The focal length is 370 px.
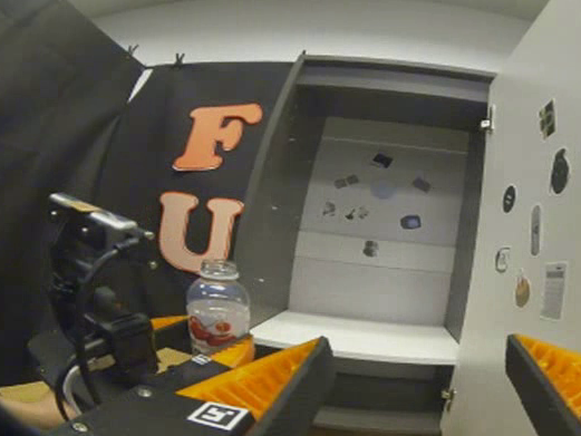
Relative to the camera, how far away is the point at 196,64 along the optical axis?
1.331 meters

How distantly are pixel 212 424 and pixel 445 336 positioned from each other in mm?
752

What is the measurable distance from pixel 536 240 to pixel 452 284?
1.787 feet

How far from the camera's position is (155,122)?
1.255m

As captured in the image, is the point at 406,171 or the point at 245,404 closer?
the point at 245,404

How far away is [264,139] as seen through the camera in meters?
0.583

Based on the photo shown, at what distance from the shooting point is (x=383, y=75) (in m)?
0.629

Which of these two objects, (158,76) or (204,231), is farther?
(158,76)

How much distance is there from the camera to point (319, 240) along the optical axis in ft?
2.895

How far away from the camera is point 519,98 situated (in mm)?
362

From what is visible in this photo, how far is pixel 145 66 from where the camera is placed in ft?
4.461

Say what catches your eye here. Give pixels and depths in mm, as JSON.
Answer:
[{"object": "cabinet", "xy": [381, 241], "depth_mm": 843}]

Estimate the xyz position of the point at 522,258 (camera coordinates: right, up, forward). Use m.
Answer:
(0.231, -0.050, 0.302)

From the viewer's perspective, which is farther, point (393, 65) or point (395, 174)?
point (395, 174)

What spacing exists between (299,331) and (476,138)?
611mm

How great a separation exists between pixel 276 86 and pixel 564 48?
3.513 feet

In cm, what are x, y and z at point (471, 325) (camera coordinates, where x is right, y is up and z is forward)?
(25.9, -18.9, 46.2)

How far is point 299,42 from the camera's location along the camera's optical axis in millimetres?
1889
